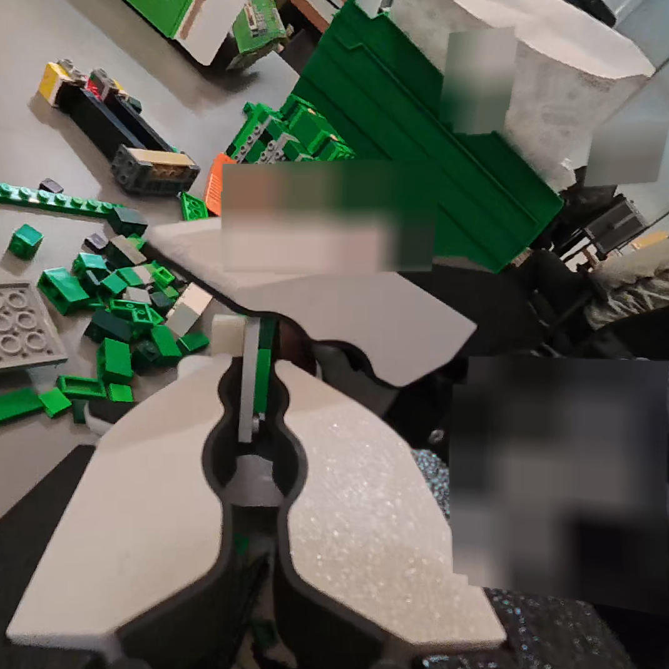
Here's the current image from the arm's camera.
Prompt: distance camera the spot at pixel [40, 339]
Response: 15.3 cm.

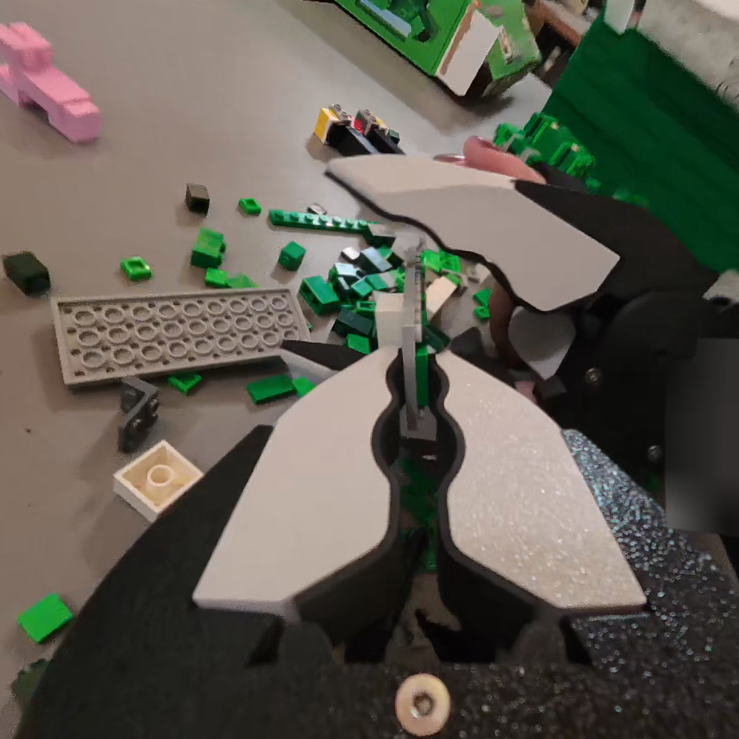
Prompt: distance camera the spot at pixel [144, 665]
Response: 5.8 cm.

